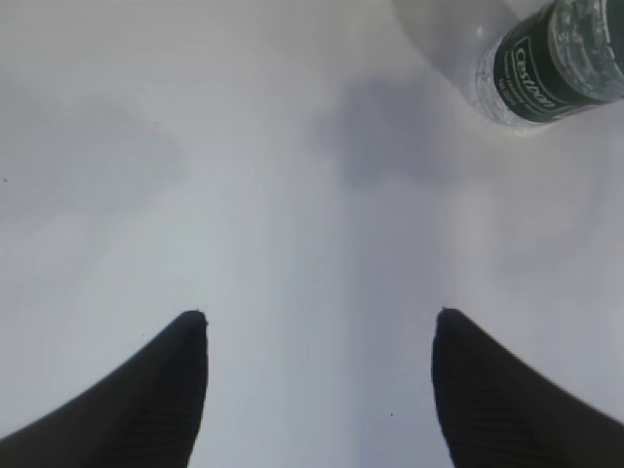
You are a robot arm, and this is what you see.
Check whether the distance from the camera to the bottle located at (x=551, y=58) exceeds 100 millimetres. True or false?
true
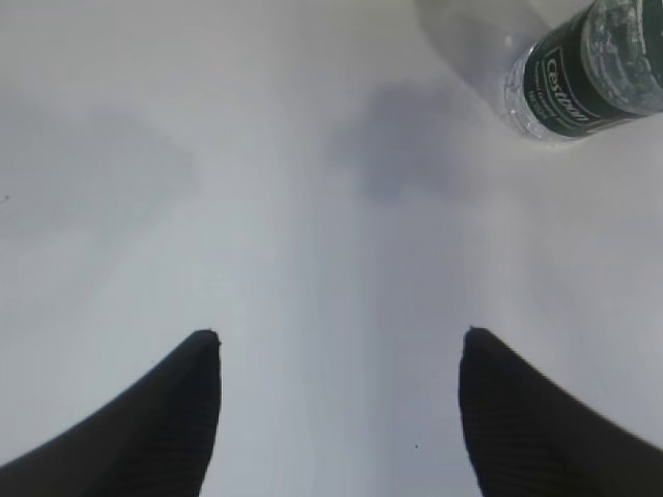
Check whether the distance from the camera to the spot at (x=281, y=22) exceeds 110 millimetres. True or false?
true
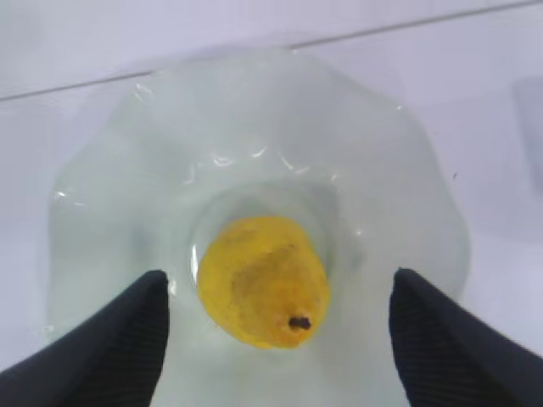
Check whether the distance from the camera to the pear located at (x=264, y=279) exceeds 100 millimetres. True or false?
true
